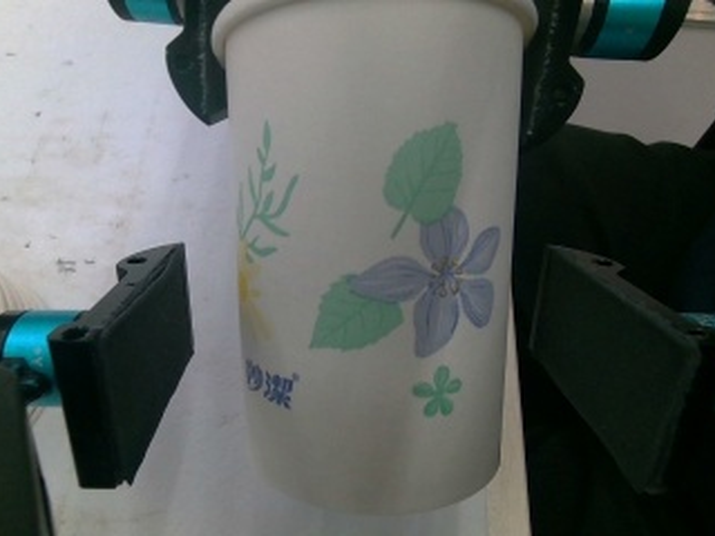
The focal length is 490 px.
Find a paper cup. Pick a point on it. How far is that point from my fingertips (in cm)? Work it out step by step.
Where the fingertips would meet: at (361, 299), depth ≈ 11.4 cm
Paper cup: at (374, 83), depth ≈ 7.0 cm
Forward = object depth − fingertip depth = 7.0 − 11.4 = -4.4 cm
Right of the fingertips ≈ -0.2 cm
Down from the fingertips ≈ -3.4 cm
Total distance = √(forward² + right² + down²) = √((-4.4)² + (-0.2)² + (-3.4)²) = 5.6 cm
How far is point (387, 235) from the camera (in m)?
0.075
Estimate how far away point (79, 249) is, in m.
0.199
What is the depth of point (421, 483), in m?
0.084
